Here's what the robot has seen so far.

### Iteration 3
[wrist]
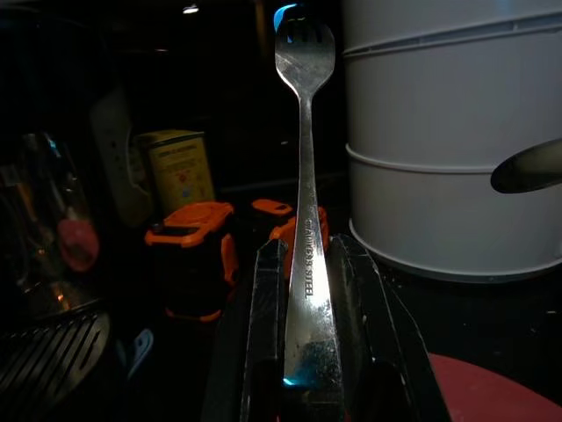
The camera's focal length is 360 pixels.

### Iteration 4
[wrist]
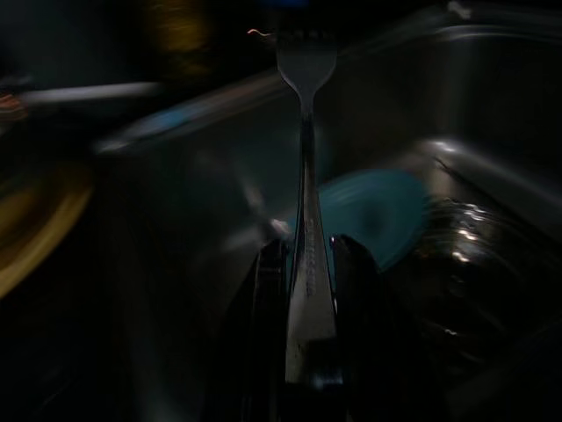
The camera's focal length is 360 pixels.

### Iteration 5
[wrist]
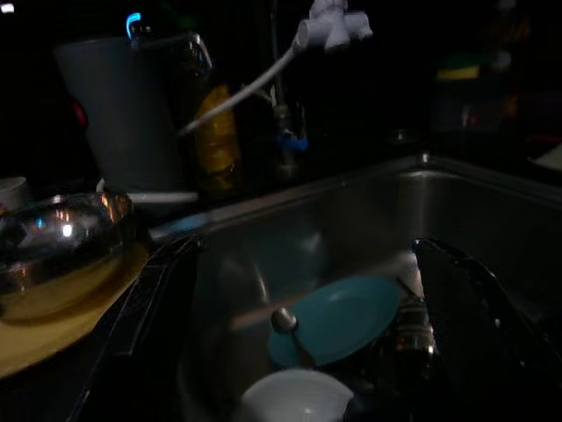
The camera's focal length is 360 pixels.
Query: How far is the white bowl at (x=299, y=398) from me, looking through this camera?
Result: The depth is 41.5cm.
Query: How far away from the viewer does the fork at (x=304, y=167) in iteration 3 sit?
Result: It's 12.1cm away.
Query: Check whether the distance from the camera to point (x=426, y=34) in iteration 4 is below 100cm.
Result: Yes
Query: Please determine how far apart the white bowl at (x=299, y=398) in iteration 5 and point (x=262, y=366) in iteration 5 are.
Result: Somewhere around 10.7cm.
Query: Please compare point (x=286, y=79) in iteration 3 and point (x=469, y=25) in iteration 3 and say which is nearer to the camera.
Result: I'd say point (x=286, y=79) in iteration 3.
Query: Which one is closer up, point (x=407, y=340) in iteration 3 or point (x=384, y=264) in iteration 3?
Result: Point (x=407, y=340) in iteration 3.
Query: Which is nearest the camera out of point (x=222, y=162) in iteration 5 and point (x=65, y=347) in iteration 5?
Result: Point (x=65, y=347) in iteration 5 is closer.
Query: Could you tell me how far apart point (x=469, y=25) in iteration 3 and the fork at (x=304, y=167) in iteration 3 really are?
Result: Somewhere around 22.2cm.
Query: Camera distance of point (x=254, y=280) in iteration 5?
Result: The camera is 59.0cm from point (x=254, y=280) in iteration 5.
